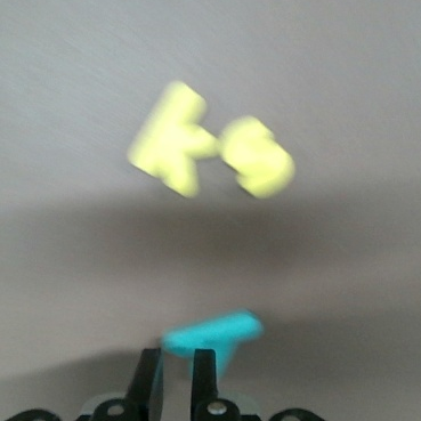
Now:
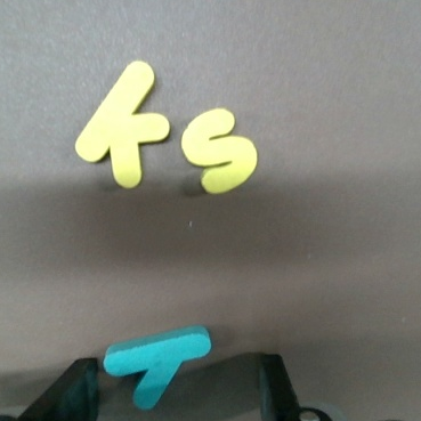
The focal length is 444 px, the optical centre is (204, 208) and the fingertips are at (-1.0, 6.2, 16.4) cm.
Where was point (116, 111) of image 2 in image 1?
[167, 131]
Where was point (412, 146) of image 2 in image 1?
out of view
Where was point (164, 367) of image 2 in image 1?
[223, 347]
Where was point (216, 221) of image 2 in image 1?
[260, 222]
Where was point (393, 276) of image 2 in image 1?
[415, 260]
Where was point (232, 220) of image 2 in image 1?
[273, 221]
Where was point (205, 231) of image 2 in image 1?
[252, 231]
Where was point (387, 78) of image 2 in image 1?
[397, 84]
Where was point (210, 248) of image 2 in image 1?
[256, 245]
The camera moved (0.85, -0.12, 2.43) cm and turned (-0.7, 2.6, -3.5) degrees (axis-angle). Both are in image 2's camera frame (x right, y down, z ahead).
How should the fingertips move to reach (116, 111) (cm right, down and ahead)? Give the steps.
Match in image 1: (167, 131)
Lens distortion: small
Without the rotation = (167, 131) rotated by (0.7, -2.6, 3.5) degrees = (152, 122)
Shift in x = 152 - 116 = 36 px
Pixels from centre = 152 - 204 = -52 px
Depth = (focal length · move right - pixels from centre · move ahead) / shift = (444 · 0.85 - (-52) · 2.43) / 36 = (377.4 - (-126.36)) / 36 = 503.76 / 36 = 14.0 cm
Right of the camera = (x - centre x) · depth / focal length = (116 - 204) · 14.0 / 444 = -2.8 cm
Down from the camera = (y - centre y) · depth / focal length = (111 - 208) · 14.0 / 444 = -3.1 cm
From the fingertips = (right, down, depth) - fingertips = (-2.8, -3.1, 14.0) - (-1.0, 6.2, 16.4) = (-1.8, -9.3, -2.4) cm
Would the fingertips close on that exact spot? no
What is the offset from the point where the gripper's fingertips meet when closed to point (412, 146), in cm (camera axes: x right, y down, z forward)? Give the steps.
Match in image 1: out of view, so can't triangulate
Depth ≈ 14.9 cm
Right of the camera = (x - centre x) · depth / focal length = (412 - 204) · 14.9 / 444 = 7.0 cm
Down from the camera = (y - centre y) · depth / focal length = (146 - 208) · 14.9 / 444 = -2.1 cm
From the fingertips = (right, down, depth) - fingertips = (7.0, -2.1, 14.9) - (-1.0, 6.2, 16.4) = (8.0, -8.3, -1.5) cm
Would the fingertips close on that exact spot? no
